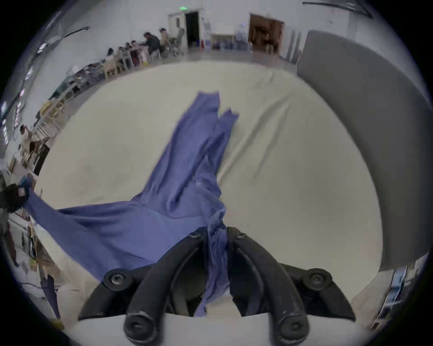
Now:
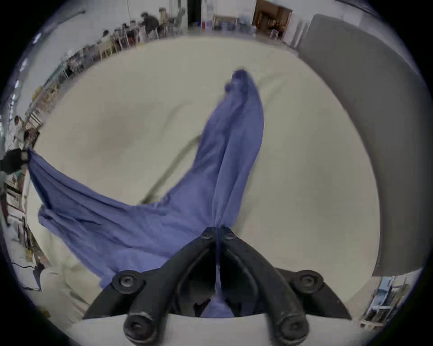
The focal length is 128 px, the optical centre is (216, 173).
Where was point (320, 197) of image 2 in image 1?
[323, 209]
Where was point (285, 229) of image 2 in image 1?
[298, 236]
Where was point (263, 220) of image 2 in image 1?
[281, 230]
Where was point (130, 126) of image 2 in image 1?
[161, 155]
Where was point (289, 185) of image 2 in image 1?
[298, 202]
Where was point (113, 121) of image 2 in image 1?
[141, 148]
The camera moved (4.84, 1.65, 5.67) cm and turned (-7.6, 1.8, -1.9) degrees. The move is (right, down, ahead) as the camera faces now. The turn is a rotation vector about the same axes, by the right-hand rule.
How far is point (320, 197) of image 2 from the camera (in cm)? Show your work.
In image 1: (323, 209)
Lens distortion: too large to triangulate
Estimated depth: about 20.0 cm
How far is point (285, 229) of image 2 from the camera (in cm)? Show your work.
In image 1: (298, 236)
Lens distortion: too large to triangulate
Estimated depth: about 18.0 cm
